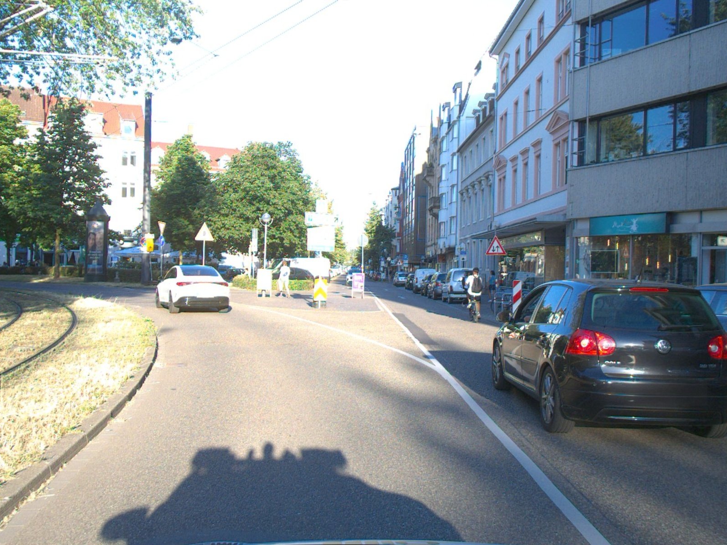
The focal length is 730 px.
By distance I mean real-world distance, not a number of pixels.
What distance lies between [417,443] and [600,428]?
5.60ft

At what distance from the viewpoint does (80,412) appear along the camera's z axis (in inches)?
286

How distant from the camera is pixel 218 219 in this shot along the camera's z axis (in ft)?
162

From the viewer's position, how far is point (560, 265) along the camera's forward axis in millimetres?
36020

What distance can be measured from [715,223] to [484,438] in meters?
21.4

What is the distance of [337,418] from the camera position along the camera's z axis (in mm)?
7552

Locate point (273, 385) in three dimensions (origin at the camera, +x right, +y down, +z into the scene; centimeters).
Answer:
(-120, 144, 975)

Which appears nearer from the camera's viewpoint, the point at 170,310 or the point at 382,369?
the point at 382,369

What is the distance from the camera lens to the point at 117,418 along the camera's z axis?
7.45 meters

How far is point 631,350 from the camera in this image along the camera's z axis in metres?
6.38

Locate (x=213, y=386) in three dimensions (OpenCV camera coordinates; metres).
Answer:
(-1.98, 1.44, 9.68)

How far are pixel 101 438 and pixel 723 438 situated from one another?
5.73 metres

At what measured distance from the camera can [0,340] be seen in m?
13.9

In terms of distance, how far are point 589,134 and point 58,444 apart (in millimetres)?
28934

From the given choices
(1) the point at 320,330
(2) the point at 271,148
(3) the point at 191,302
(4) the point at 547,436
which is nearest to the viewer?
(4) the point at 547,436

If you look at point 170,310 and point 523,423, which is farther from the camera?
point 170,310

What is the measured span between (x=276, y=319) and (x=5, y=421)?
49.0ft

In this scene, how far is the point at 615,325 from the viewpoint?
639 centimetres

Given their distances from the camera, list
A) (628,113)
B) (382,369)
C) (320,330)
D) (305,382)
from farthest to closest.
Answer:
(628,113) → (320,330) → (382,369) → (305,382)

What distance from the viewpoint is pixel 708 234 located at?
85.0 feet

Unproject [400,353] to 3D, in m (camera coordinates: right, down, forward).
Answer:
(0.69, 1.43, 13.65)

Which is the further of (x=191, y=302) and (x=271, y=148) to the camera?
(x=271, y=148)

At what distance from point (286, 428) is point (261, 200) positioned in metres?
44.6
